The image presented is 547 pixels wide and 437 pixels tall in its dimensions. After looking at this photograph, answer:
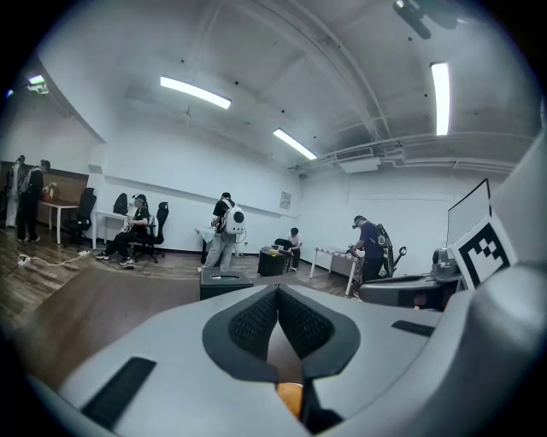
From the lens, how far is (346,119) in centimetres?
227.3

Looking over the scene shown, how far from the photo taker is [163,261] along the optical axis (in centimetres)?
216.9

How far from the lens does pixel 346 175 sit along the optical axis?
3.761 meters

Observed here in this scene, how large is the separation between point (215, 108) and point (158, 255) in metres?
3.722

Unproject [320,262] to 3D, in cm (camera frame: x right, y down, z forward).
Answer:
(144.5, 140.2, 394.4)

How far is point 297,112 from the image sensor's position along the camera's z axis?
2.424 metres

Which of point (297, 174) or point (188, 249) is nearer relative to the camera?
point (188, 249)

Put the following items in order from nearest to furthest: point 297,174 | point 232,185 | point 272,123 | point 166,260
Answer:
1. point 166,260
2. point 272,123
3. point 232,185
4. point 297,174

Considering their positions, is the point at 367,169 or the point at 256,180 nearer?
the point at 367,169

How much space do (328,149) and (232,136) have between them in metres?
2.900

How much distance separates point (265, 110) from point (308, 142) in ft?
5.070

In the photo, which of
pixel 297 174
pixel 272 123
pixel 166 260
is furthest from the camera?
pixel 297 174

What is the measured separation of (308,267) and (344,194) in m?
2.575

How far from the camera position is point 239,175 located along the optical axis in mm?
3681

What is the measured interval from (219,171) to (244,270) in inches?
108.06

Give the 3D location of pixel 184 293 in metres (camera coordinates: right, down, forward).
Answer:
(-0.431, 0.348, 0.483)

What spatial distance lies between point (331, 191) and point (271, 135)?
2603mm

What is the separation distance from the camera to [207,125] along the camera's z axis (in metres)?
2.719

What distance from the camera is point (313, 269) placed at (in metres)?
3.058

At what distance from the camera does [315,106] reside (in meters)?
2.166

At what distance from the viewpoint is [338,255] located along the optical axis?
2.527 metres

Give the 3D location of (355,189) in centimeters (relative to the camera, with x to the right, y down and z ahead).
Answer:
(240.0, -91.2, 348.8)

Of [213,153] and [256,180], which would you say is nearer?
[213,153]
